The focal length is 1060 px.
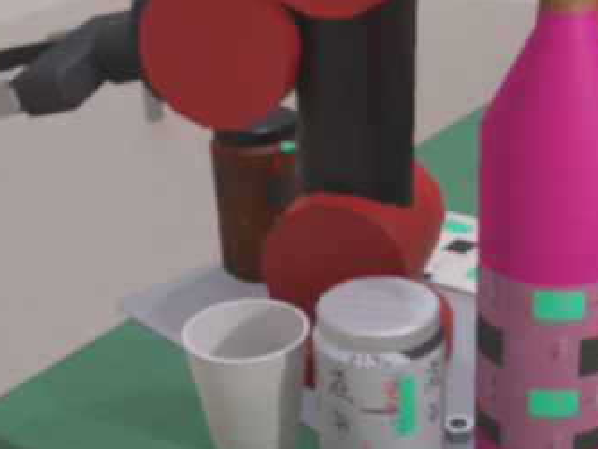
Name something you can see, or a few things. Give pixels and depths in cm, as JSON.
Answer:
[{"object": "cup", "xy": [249, 389], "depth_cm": 66.8}, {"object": "jar", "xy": [253, 186], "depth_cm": 90.3}]

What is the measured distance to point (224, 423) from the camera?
0.688 m

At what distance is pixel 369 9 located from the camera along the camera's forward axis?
68.2cm

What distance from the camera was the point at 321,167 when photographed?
734 millimetres

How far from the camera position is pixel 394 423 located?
0.639m

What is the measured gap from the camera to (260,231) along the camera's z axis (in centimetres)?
92.0

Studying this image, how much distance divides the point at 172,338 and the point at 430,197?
0.791 feet

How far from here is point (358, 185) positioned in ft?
2.393

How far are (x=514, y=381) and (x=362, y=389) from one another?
9.0 cm

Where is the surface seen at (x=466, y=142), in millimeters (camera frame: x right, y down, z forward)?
(196, -96, 1256)

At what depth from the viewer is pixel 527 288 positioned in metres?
0.582

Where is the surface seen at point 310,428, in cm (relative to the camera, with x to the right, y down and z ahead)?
(0.8, 14.3, 73.7)

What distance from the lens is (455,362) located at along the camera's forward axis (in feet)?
2.637
